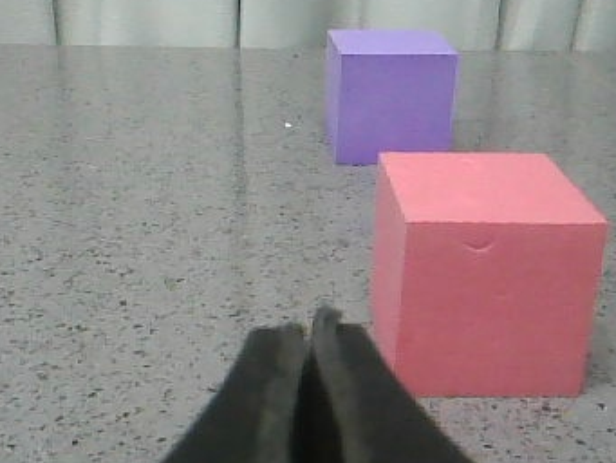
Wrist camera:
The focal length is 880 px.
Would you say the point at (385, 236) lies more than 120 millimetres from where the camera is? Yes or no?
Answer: yes
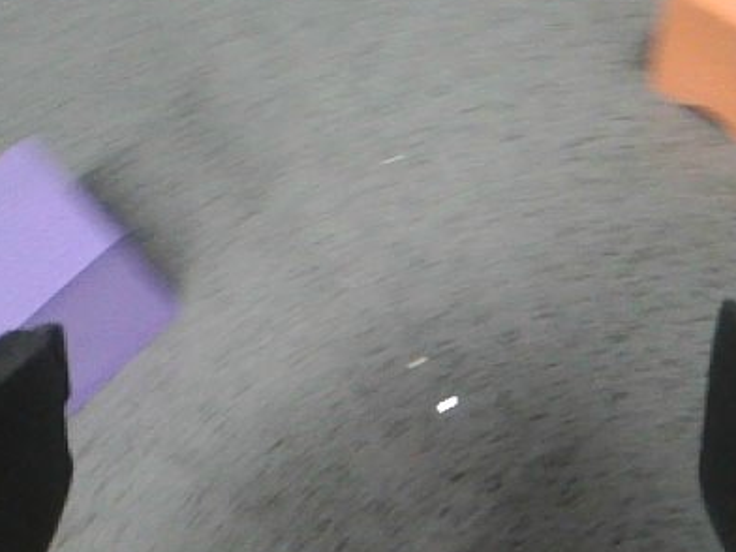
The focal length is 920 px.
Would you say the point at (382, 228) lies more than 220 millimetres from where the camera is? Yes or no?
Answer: yes
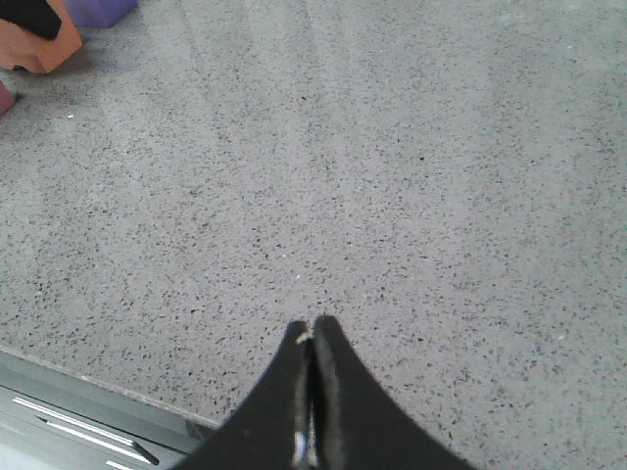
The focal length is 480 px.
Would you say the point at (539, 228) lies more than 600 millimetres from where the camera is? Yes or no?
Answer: no
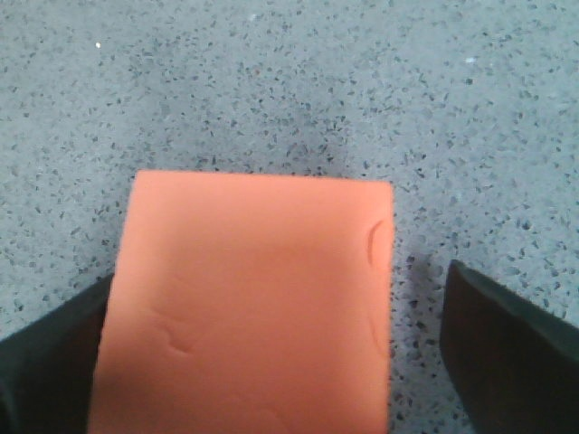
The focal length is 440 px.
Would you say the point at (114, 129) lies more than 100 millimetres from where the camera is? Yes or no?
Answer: yes
